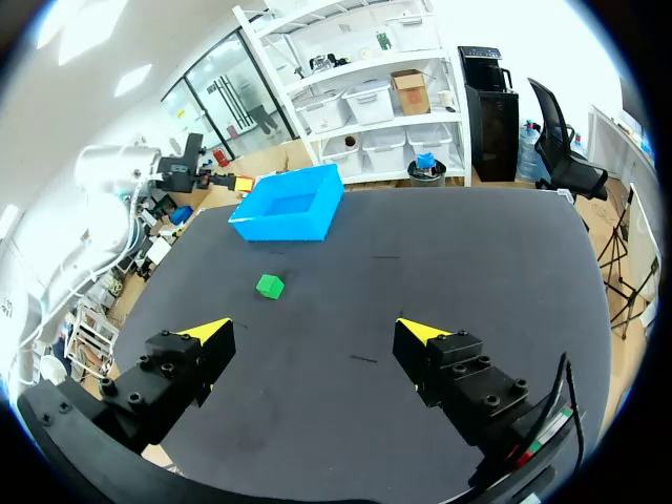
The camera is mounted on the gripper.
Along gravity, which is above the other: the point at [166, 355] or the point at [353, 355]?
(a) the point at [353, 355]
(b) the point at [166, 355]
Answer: b
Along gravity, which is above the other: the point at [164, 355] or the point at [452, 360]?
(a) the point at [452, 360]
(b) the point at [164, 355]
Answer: b
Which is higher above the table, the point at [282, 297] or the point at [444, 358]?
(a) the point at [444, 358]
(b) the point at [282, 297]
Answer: a
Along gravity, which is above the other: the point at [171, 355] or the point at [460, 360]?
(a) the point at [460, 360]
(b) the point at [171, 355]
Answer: b
